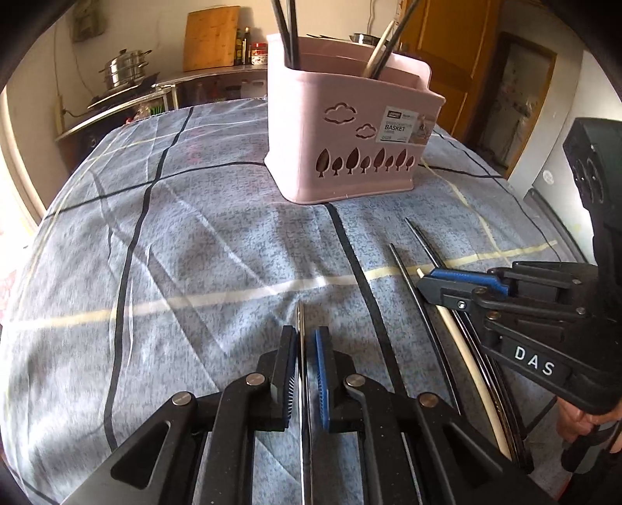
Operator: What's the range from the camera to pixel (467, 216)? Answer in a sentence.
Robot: It's about 21.1 centimeters away.
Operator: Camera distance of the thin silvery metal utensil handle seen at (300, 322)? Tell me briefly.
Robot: About 13.0 centimeters.
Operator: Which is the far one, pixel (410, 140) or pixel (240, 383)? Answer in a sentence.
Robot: It's pixel (410, 140).
